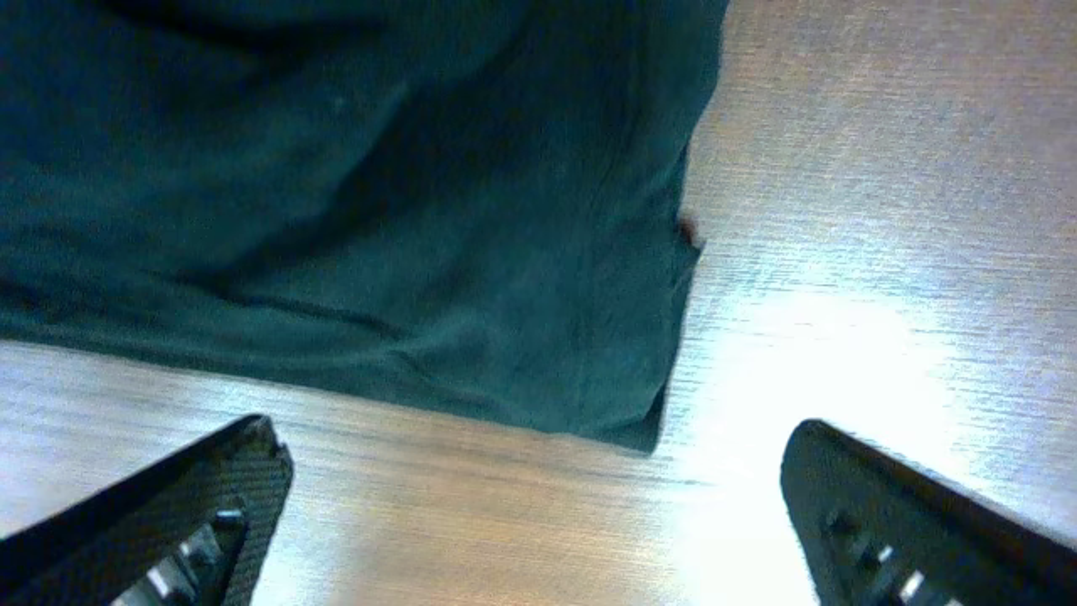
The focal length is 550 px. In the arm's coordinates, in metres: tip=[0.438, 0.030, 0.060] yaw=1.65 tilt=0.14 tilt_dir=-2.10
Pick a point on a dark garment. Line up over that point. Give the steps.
Dark garment: pixel (342, 191)
Spot straight below the gripper: (561, 342)
Offset right in the picture: about -0.062 m
Offset up in the picture: about 0.042 m
Picture right, in the arm's axes = (cos(yaw), sin(yaw)) = (cos(1.65), sin(1.65)) = (-0.079, 0.997)
Picture up, in the arm's axes = (-sin(yaw), cos(yaw)) = (-0.997, -0.079)
Move = offset right * picture right + offset up * picture up = -0.062 * (-0.079, 0.997) + 0.042 * (-0.997, -0.079) = (-0.037, -0.065) m
Goal = tip + move = (0.438, 0.030) + (-0.037, -0.065) = (0.401, -0.035) m
Distance to move = sqrt((-0.037)^2 + (-0.065)^2) = 0.075 m
Lined up before moving (within 0.02 m)? 0.075 >= 0.02, so no
